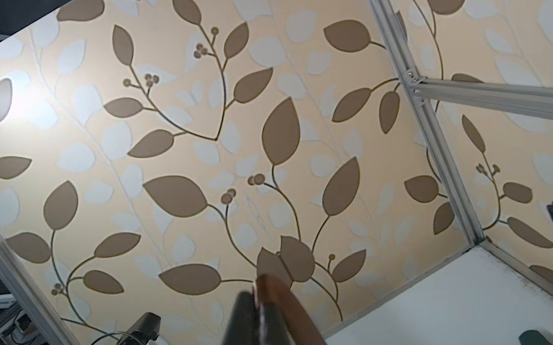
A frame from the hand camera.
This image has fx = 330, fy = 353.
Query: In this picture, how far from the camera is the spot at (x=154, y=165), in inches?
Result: 31.3 inches
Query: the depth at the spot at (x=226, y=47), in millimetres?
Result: 733 millimetres
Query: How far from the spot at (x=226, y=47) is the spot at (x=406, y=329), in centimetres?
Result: 73.2 centimetres
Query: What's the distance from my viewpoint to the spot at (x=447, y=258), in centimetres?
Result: 96.2 centimetres
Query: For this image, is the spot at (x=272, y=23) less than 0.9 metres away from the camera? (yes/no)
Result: yes
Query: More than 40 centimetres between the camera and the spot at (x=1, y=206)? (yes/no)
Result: yes
